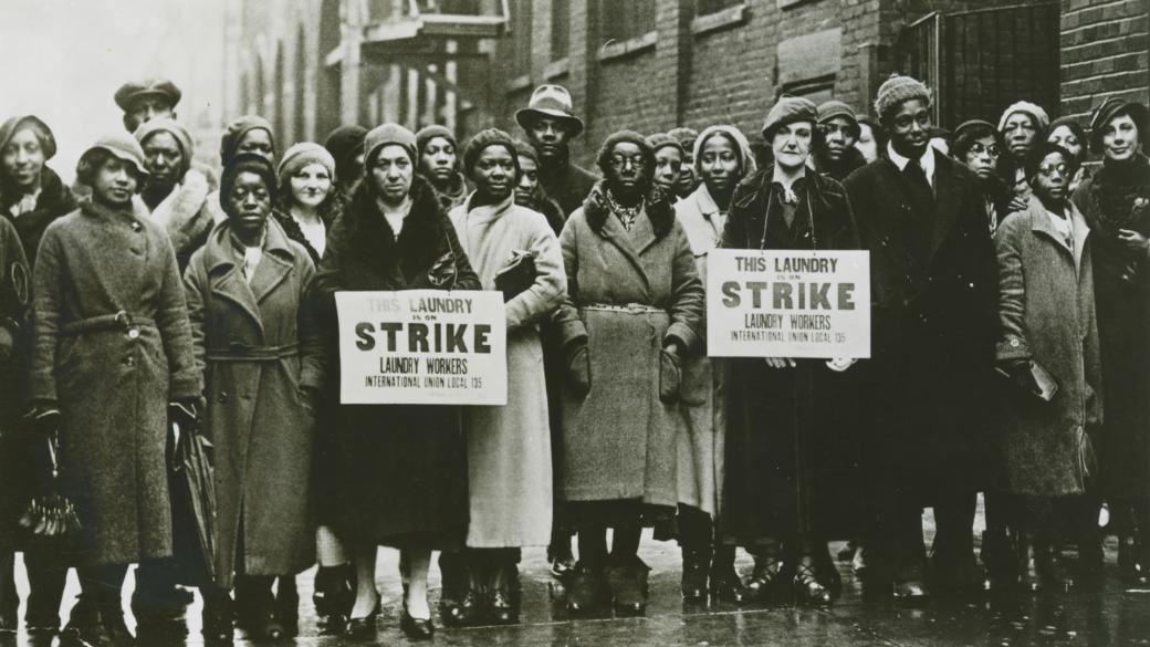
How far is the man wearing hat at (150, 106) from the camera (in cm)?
772.3
